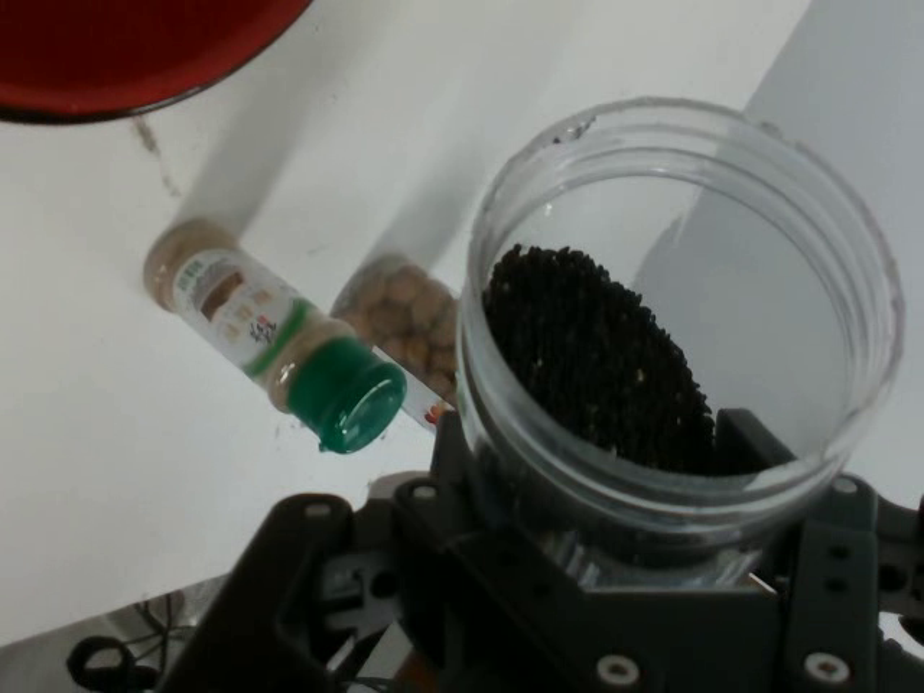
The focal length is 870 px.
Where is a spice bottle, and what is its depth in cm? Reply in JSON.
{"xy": [319, 374], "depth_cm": 28.8}
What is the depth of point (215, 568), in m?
0.49
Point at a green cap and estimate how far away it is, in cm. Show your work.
Pixel: (348, 393)
Edge pixels: (307, 359), (384, 427)
Size in the image = sqrt((384 - 307)**2 + (427 - 359)**2) = 103 px
True size ~ 3.6 cm
Depth = focal length * true size / size in the image = 870 * 3.6 / 103 = 30.4 cm
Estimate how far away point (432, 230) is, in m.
0.46
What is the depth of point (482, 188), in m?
0.48
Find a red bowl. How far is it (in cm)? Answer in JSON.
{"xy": [78, 58], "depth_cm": 19.7}
